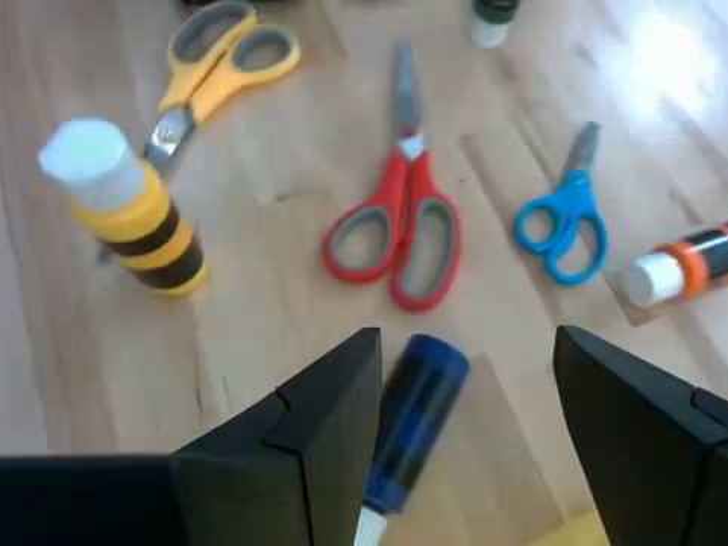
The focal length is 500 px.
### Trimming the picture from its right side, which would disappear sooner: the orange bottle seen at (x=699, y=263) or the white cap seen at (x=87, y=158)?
The orange bottle.

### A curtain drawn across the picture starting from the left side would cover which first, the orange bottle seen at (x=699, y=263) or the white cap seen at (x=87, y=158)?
The white cap.

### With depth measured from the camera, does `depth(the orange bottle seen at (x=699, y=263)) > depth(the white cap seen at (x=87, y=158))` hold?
Yes.

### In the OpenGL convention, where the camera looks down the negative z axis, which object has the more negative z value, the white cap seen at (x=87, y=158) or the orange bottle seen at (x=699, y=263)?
The orange bottle.

